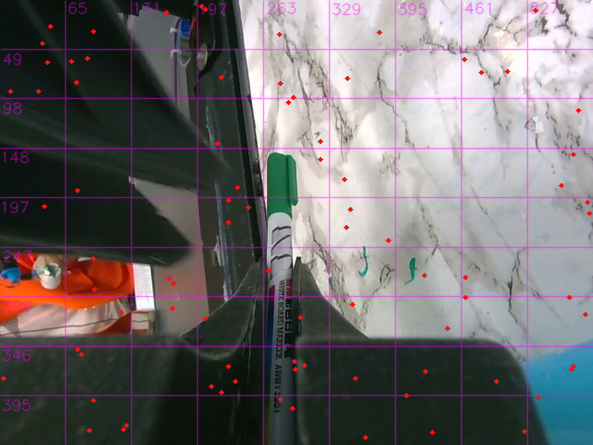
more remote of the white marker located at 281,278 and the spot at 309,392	the white marker located at 281,278
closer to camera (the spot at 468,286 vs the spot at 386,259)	the spot at 468,286
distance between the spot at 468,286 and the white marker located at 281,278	0.092 m
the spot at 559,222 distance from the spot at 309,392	0.140 m
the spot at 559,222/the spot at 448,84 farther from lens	the spot at 448,84
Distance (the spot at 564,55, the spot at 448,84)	0.048 m
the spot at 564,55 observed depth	0.133 m
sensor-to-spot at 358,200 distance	0.224 m
